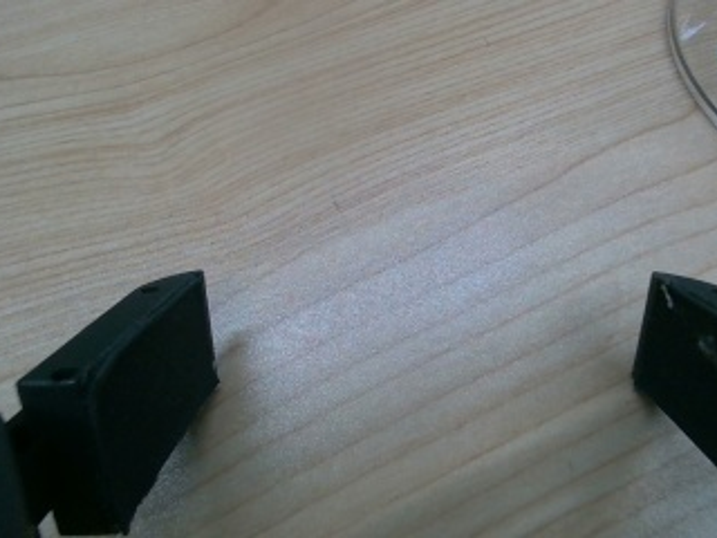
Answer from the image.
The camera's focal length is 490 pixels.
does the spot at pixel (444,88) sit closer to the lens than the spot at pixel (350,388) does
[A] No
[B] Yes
A
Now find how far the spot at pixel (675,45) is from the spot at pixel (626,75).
0.8 inches.
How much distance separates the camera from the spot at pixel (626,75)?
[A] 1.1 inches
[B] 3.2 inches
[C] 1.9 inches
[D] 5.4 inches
D
